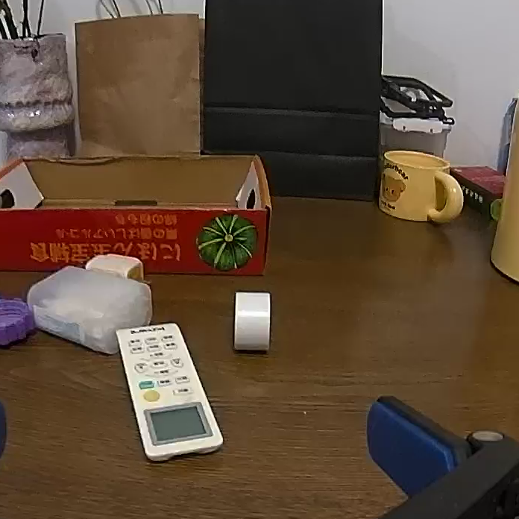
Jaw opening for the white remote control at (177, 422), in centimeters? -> That'd be about 4.6 centimeters.
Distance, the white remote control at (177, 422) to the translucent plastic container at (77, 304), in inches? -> Roughly 5.4 inches in a straight line.
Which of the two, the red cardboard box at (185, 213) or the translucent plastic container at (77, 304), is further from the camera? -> The farther one is the red cardboard box.
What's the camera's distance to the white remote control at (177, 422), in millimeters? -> The depth is 329 millimeters.
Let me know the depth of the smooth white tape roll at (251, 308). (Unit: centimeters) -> 40.4 centimeters or so.
